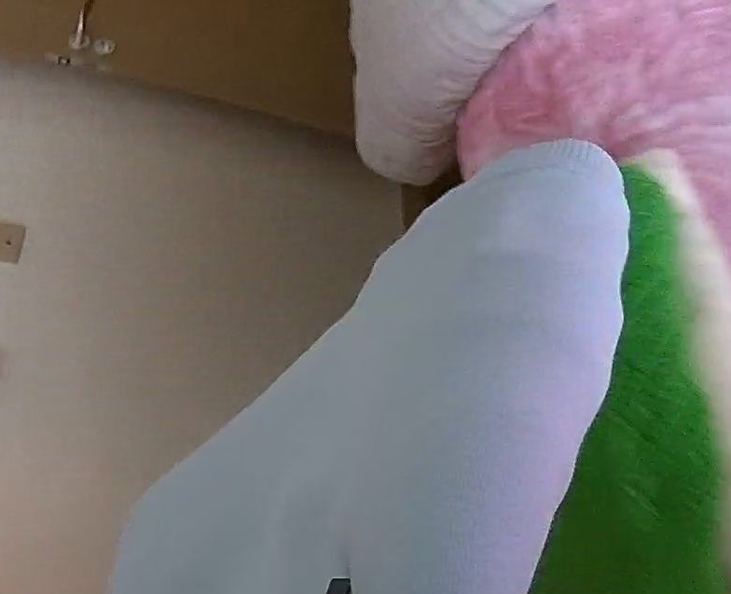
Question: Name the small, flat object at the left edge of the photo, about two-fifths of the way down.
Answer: A beige wall plate

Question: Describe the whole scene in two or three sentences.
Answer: A long, pale grey-blue piece of knitted fabric, like a sock, rises from the bottom of the view and fills much of the foreground. Fuzzy green and fluffy pink material lies to its right, with a puffy white item at the top. A plain wall and a brown surface fill the left and upper left.

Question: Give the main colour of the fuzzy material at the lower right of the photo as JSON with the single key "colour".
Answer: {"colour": "green"}

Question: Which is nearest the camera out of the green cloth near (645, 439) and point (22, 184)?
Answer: green cloth near (645, 439)

